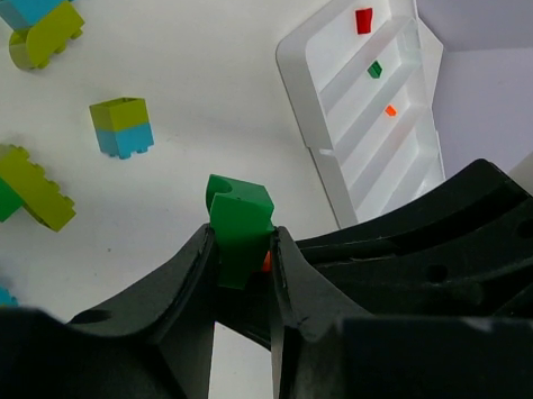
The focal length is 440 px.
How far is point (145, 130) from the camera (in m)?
0.349
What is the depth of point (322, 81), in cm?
55.7
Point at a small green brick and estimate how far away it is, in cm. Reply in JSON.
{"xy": [122, 114], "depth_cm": 33.1}
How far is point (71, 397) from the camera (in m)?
0.030
